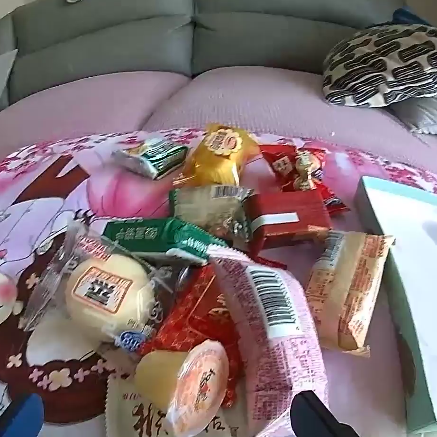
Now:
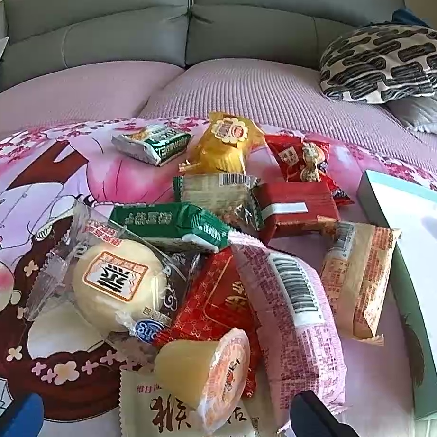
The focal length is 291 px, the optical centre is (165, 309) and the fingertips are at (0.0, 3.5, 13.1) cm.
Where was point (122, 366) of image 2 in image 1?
[112, 374]
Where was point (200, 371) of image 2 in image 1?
[169, 381]
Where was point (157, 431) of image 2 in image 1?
[137, 436]
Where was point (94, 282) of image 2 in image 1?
[82, 295]
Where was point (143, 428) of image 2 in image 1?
[125, 433]
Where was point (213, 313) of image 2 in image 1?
[195, 324]
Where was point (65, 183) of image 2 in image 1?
[66, 198]
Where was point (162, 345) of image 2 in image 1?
[144, 355]
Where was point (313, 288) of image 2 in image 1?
[291, 300]
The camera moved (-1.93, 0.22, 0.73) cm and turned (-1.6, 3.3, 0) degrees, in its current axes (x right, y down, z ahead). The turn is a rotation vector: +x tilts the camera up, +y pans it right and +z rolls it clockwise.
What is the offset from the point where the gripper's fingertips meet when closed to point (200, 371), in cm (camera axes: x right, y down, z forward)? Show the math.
In image 1: (169, 381)
Lens distortion: small
Corrected for the turn = (169, 381) rotated by (1.6, -3.3, 0) degrees = (152, 372)
Disparity in x = 152 - 200 = -48 px
Pixels from centre = 152 - 165 = -13 px
Depth = (focal length * move right - pixels from centre * move ahead) / disparity = (291 * (-1.93) - (-13) * 0.73) / (-48) = (-561.63 - (-9.49)) / (-48) = -552.14 / (-48) = 11.5 cm
Right of the camera = (x - centre x) * depth / focal length = (200 - 165) * 11.5 / 291 = 1.4 cm
Down from the camera = (y - centre y) * depth / focal length = (371 - 309) * 11.5 / 291 = 2.5 cm
Offset = (right, down, depth) - fingertips = (1.4, 2.5, 11.5) - (0.0, 3.5, 13.1) = (1.4, -1.0, -1.6) cm
Between the fingers? maybe
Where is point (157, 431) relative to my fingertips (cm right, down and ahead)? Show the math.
In image 1: (137, 436)
Lens distortion: large, but it mostly cancels out here
Corrected for the turn = (137, 436) rotated by (1.6, -3.3, 0) degrees = (120, 427)
Disparity in x = 120 - 157 = -37 px
Pixels from centre = 120 - 165 = -45 px
Depth = (focal length * move right - pixels from centre * move ahead) / disparity = (291 * (-1.93) - (-45) * 0.73) / (-37) = (-561.63 - (-32.85)) / (-37) = -528.78 / (-37) = 14.3 cm
Right of the camera ~ -0.4 cm
Down from the camera ~ 6.4 cm
Offset = (right, down, depth) - fingertips = (-0.4, 6.4, 14.3) - (0.0, 3.5, 13.1) = (-0.4, 2.9, 1.2) cm
Between the fingers? no
